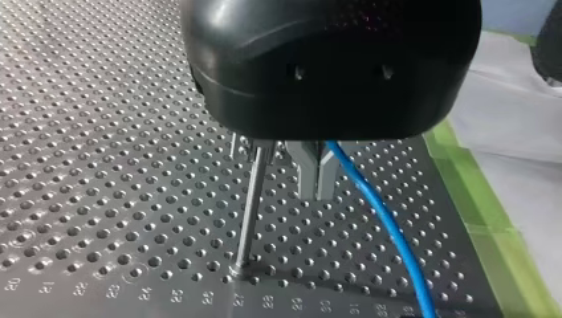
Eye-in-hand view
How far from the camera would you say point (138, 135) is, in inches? 14.9 in.
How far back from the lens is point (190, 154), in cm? 36.9 cm.
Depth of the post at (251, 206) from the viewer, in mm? 241 mm.
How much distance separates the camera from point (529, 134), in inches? 20.6 in.
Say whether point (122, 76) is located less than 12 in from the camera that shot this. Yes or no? No.
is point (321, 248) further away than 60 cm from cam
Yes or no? No.
